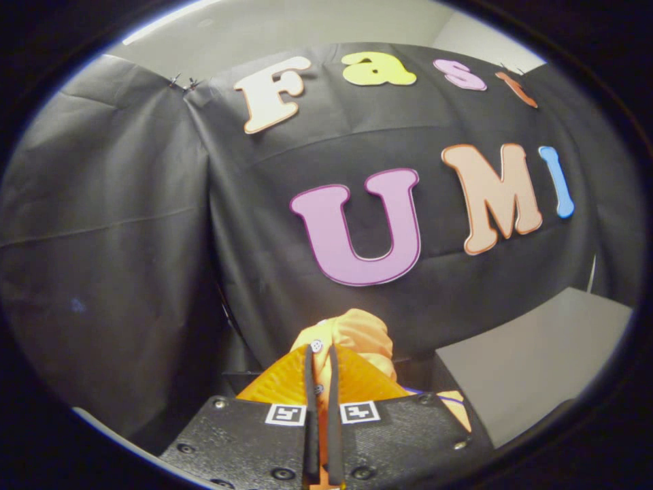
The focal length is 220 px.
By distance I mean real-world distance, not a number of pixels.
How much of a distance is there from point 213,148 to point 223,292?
0.471 m

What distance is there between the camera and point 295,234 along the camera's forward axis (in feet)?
1.858

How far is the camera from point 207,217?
1.671ft

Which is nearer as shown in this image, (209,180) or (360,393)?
(360,393)

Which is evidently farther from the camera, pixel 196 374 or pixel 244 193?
pixel 244 193

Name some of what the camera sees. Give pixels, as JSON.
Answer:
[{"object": "black cloth wall", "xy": [121, 238]}, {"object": "orange garment", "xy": [353, 337]}]

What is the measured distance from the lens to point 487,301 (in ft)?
1.605

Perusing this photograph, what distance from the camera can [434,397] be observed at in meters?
0.058

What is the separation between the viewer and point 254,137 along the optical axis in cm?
53.0

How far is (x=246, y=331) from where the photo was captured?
1.763ft

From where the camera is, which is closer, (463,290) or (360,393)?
(360,393)

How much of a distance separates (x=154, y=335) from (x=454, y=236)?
2.321ft

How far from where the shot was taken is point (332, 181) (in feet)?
1.725

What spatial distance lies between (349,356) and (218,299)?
1.633 feet

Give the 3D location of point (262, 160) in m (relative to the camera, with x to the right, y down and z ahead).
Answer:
(-0.171, -0.259, 0.541)

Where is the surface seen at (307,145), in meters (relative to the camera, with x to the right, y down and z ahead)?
(-0.047, -0.290, 0.517)

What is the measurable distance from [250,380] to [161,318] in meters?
0.221

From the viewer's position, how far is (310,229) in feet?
1.825
